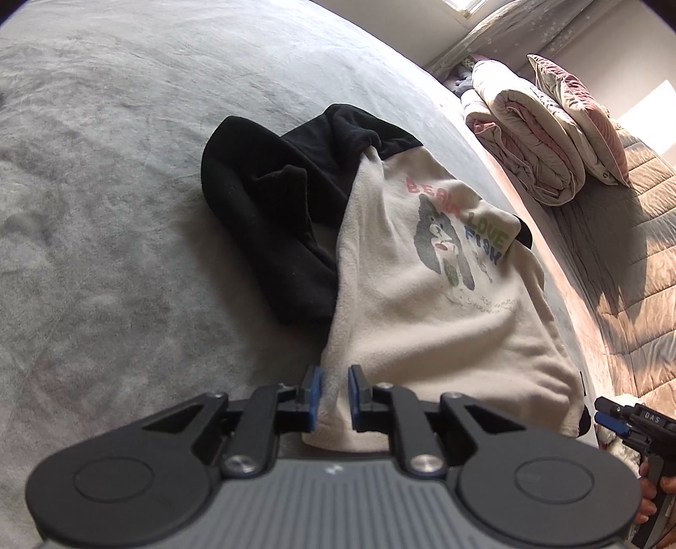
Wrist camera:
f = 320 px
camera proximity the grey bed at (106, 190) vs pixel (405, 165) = grey bed at (106, 190)
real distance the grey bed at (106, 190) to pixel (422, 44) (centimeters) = 247
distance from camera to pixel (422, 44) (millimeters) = 1673
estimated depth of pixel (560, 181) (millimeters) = 864
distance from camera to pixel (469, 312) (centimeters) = 28
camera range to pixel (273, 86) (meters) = 0.32
